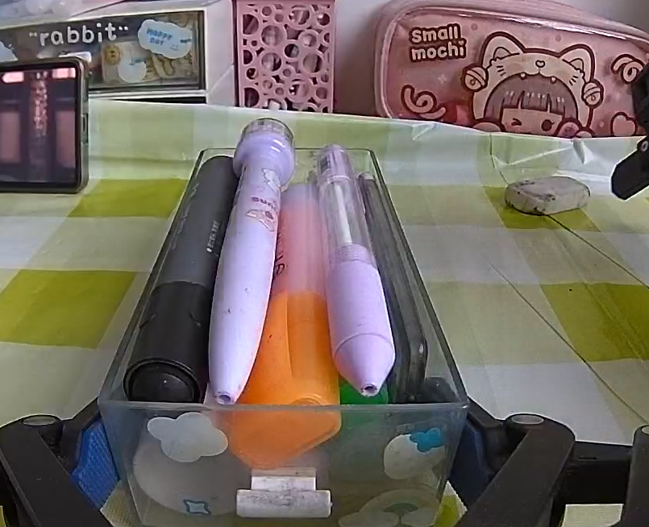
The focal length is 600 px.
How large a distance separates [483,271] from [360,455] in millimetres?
150

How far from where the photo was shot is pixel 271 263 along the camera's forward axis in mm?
151

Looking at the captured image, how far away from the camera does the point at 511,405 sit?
173 millimetres

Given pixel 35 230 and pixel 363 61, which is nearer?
pixel 35 230

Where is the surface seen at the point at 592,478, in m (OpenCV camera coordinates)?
(0.045, 0.035, 0.088)

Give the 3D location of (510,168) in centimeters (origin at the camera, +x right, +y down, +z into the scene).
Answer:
(11.3, -5.7, 34.9)

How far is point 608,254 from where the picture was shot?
266 millimetres

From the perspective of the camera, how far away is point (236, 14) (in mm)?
380

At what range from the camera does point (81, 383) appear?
0.174m

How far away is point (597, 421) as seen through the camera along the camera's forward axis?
0.165 metres

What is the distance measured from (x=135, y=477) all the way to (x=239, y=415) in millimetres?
30

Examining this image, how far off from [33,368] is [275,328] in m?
0.096

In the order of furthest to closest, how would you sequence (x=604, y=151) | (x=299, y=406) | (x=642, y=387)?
(x=604, y=151) → (x=642, y=387) → (x=299, y=406)

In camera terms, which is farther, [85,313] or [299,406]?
[85,313]

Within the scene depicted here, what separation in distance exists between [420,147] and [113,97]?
17.9 cm

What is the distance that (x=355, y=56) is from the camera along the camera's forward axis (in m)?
0.450

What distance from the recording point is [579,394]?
17.7 centimetres

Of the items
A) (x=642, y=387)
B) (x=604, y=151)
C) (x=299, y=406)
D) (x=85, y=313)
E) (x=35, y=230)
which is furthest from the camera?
(x=604, y=151)

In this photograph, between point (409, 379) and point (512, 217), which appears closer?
point (409, 379)

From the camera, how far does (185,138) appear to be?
0.323 m

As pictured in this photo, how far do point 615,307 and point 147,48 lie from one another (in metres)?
0.265

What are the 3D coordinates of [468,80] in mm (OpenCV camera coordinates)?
(96, -120, 377)

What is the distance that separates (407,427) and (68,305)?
153 millimetres
